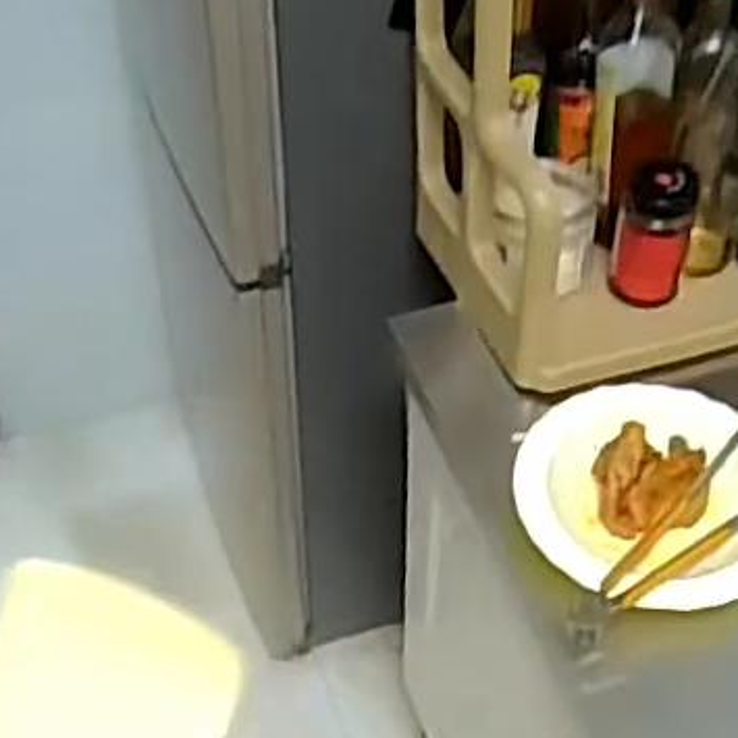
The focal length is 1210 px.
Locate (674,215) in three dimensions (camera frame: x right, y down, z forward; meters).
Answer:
(0.244, -0.121, 0.977)

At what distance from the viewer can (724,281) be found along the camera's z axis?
3.486 ft

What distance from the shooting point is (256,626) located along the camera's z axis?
63.73 inches

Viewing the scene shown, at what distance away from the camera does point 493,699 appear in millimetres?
1166

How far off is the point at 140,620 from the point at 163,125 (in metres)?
0.96

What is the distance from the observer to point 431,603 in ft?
4.09

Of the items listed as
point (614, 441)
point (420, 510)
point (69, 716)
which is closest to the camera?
point (69, 716)

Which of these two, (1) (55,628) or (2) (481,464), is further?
(2) (481,464)

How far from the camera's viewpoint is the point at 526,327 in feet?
3.05

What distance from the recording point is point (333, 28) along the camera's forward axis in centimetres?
144.0

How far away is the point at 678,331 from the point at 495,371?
0.568ft

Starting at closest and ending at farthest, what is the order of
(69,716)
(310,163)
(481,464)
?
(69,716)
(481,464)
(310,163)

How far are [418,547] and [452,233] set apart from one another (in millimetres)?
355

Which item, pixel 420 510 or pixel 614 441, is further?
pixel 420 510

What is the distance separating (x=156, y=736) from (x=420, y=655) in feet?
3.21

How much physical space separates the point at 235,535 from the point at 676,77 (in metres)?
0.92

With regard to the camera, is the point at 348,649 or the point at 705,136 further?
the point at 348,649

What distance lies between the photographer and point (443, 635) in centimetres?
125.4

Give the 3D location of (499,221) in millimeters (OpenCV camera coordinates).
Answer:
(107, -118, 997)

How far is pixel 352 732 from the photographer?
1.60m

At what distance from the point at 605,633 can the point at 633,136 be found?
0.49 meters

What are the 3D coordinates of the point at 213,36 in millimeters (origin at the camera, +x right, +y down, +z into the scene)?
(-122, -259, 987)

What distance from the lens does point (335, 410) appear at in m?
1.58
